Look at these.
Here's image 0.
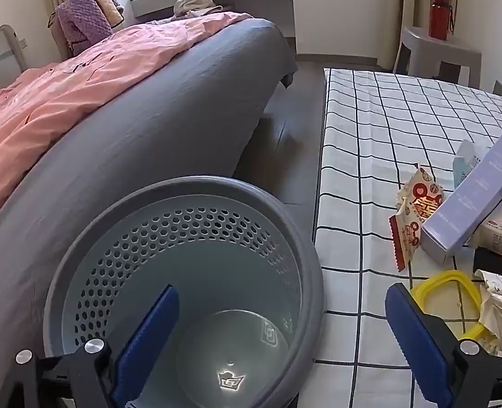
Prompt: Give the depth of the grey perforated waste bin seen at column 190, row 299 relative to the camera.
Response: That's 15.1 inches.

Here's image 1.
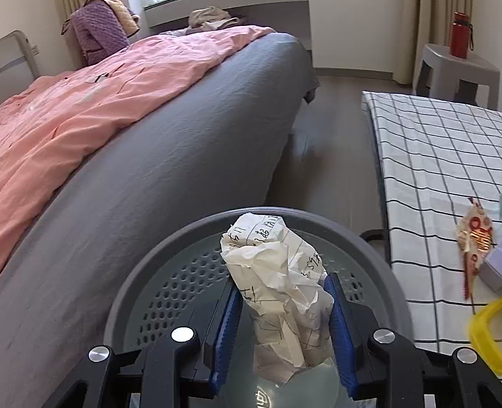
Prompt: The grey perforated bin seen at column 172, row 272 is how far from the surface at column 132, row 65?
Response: They're about 30.2 inches apart.

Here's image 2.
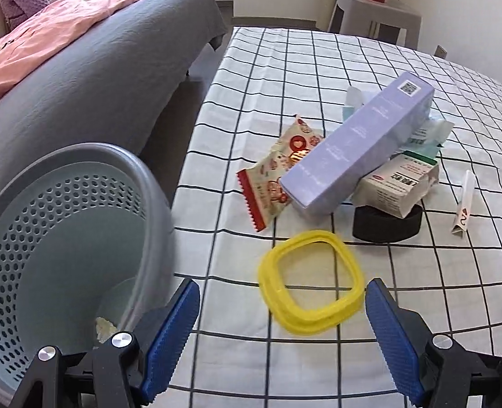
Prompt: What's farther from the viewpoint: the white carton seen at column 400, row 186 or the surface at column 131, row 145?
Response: I'd go with the surface at column 131, row 145.

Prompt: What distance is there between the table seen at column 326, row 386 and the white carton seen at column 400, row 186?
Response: Roughly 5.9 inches.

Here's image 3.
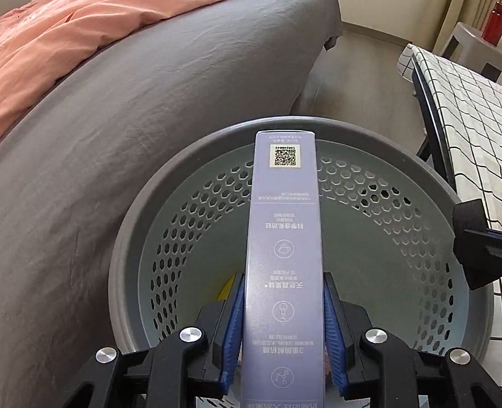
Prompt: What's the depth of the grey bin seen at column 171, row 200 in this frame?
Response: Roughly 8.3 inches.

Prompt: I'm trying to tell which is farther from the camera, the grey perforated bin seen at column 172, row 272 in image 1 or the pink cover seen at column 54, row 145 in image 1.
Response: Looks like the pink cover.

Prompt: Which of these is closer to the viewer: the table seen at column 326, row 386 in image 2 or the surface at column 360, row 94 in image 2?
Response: Going with the table seen at column 326, row 386 in image 2.

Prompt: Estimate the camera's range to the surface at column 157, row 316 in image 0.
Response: Close to 3.6 inches.

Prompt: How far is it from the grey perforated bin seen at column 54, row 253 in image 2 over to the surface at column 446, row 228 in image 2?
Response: Approximately 18.3 inches.

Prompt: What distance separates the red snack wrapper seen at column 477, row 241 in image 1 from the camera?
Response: I'd estimate 8.8 inches.

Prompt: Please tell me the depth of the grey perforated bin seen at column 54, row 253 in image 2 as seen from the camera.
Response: The depth is 12.2 inches.

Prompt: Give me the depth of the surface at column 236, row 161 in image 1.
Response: It's roughly 20.8 inches from the lens.

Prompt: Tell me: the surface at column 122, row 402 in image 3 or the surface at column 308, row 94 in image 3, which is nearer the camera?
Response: I'd say the surface at column 122, row 402 in image 3.

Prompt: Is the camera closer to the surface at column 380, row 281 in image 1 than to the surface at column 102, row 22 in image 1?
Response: Yes

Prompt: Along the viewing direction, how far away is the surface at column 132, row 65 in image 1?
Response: Depth: 30.1 inches.

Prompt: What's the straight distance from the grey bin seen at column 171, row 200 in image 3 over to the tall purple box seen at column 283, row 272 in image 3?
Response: ~5.2 inches

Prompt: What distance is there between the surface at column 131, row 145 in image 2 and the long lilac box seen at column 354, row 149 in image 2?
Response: I get 21.1 inches.

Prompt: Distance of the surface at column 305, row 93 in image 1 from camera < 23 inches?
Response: No

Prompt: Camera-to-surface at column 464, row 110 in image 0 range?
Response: Maybe 14.9 inches.

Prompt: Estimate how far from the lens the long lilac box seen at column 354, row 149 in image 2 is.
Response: Close to 7.2 inches.

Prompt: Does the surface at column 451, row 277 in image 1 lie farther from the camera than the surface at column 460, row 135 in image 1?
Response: No

